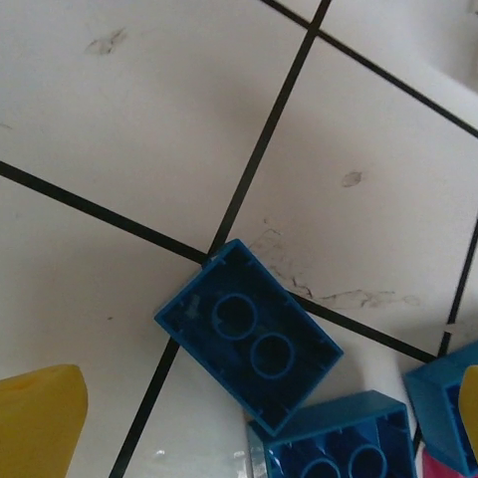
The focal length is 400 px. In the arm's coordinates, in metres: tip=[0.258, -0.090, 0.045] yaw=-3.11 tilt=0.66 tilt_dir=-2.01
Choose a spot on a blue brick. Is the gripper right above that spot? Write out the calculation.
Blue brick: pixel (355, 435)
Going straight down, the gripper lands at: (245, 366)
Gap right in the picture: about 0.036 m
Gap up in the picture: about -0.024 m
Picture right, in the arm's axes = (cos(yaw), sin(yaw)) = (cos(-3.11), sin(-3.11)) = (-1.000, -0.032)
Picture up, in the arm's axes = (-sin(yaw), cos(yaw)) = (0.032, -1.000)
Move = gap right * picture right + gap up * picture up = 0.036 * (-1.000, -0.032) + (-0.024) * (0.032, -1.000) = (-0.037, 0.023) m
New position = tip + move = (0.258, -0.090) + (-0.037, 0.023) = (0.221, -0.067) m
Distance to move = sqrt((-0.037)^2 + 0.023^2) = 0.044 m
Lined up (within 0.02 m)? 0.044 >= 0.02, so no
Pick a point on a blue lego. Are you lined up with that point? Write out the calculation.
Blue lego: pixel (233, 318)
Going straight down, the gripper lands at: (245, 366)
Gap right in the picture: about -0.004 m
Gap up in the picture: about 0.014 m
Picture right, in the arm's axes = (cos(yaw), sin(yaw)) = (cos(-3.11), sin(-3.11)) = (-1.000, -0.032)
Picture up, in the arm's axes = (-sin(yaw), cos(yaw)) = (0.032, -1.000)
Move = gap right * picture right + gap up * picture up = -0.004 * (-1.000, -0.032) + 0.014 * (0.032, -1.000) = (0.004, -0.014) m
New position = tip + move = (0.258, -0.090) + (0.004, -0.014) = (0.262, -0.104) m
Distance to move = sqrt(0.004^2 + (-0.014)^2) = 0.015 m
Lined up (within 0.02 m)? 0.015 < 0.02, so yes
